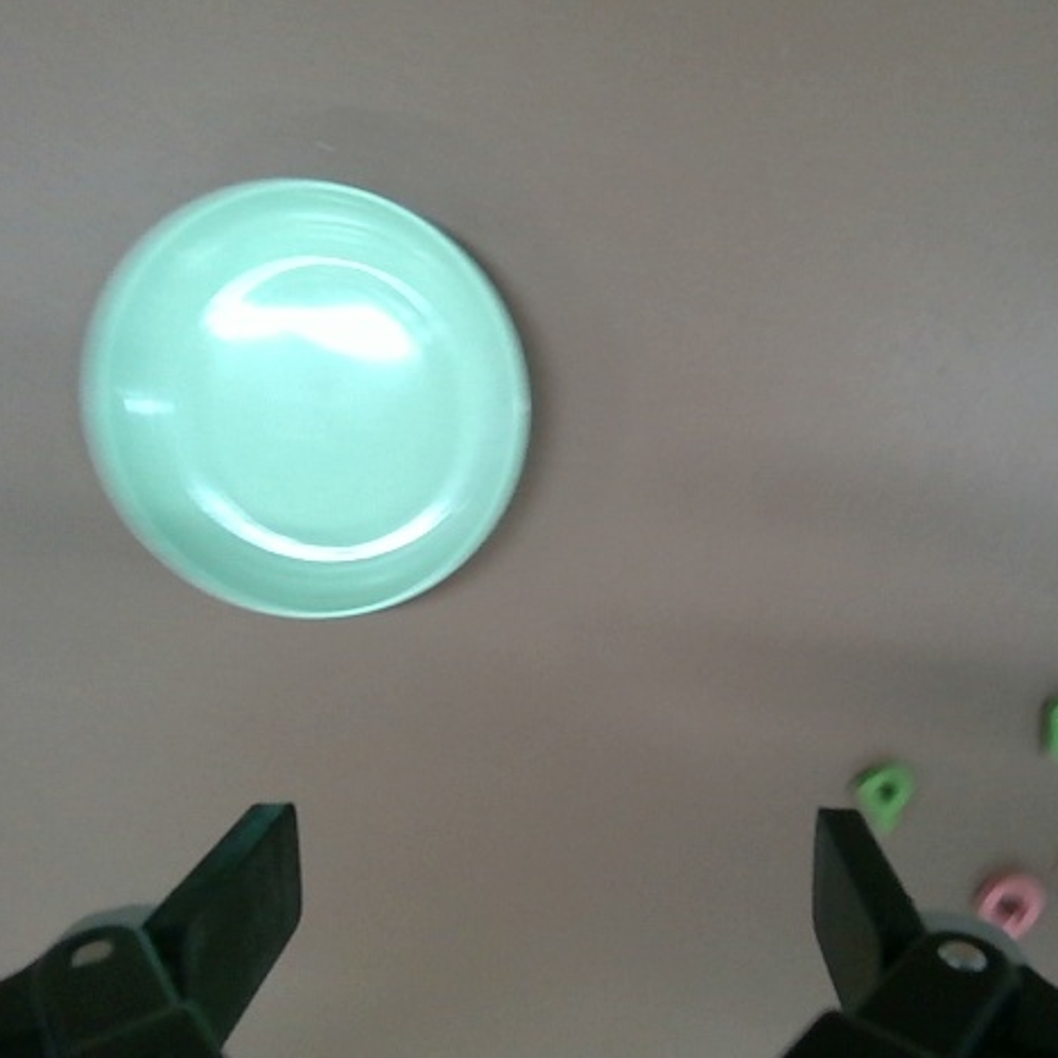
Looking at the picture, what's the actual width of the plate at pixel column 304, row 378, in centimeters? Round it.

My estimate is 20 cm.

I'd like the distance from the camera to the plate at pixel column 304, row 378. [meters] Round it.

Its depth is about 0.42 m.

